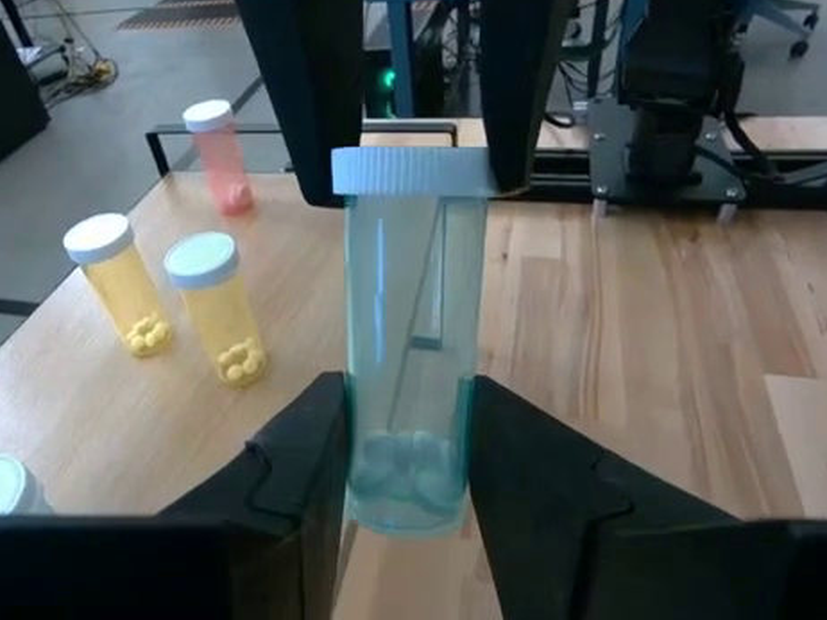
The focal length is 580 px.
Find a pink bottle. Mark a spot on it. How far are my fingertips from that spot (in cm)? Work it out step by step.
Where the fingertips would meet: pixel (415, 403), depth ≈ 11.0 cm
Pink bottle: pixel (208, 117), depth ≈ 31.2 cm
Forward = object depth − fingertip depth = 31.2 − 11.0 = 20.2 cm
Right of the fingertips ≈ -9.3 cm
Down from the fingertips ≈ -11.9 cm
Straight-line distance = √(forward² + right² + down²) = √(20.2² + (-9.3)² + (-11.9)²) = 25.2 cm
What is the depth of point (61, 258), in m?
2.128
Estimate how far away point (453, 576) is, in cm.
31.4
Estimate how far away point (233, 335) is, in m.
0.234
